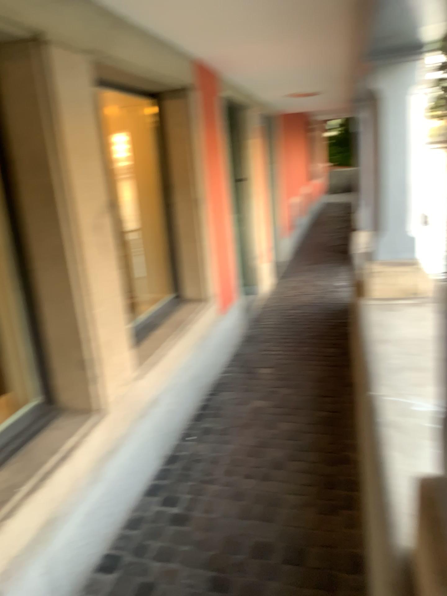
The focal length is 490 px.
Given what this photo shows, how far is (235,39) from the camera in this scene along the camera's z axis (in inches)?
106

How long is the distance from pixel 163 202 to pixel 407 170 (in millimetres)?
1671

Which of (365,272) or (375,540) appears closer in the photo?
(375,540)

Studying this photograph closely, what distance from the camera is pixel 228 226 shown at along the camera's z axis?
3.75 metres

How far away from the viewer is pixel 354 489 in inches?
85.7

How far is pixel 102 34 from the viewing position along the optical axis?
198 cm

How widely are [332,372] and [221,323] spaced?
85 cm

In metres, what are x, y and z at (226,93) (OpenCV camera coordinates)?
(0.01, -1.86, 4.51)

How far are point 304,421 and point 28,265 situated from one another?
169 centimetres

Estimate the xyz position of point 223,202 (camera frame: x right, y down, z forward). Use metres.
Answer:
(-0.01, -0.69, 3.62)

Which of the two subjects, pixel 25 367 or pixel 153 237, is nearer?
pixel 25 367

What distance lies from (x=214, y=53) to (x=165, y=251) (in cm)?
130

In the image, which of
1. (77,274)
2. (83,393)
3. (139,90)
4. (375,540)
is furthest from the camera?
(139,90)

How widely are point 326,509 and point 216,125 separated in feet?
7.95

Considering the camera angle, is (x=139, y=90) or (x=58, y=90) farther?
(x=139, y=90)

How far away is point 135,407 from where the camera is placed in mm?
2195

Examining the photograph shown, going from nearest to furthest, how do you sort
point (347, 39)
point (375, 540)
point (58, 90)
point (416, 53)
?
point (375, 540)
point (58, 90)
point (416, 53)
point (347, 39)

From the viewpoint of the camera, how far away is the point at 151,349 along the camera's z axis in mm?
2592

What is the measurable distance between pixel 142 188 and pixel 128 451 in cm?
194

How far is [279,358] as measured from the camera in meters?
3.64

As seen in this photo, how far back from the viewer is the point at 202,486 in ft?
7.41

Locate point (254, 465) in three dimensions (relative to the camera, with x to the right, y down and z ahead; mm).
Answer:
(142, 821, 2387)

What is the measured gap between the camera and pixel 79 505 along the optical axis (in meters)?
1.77
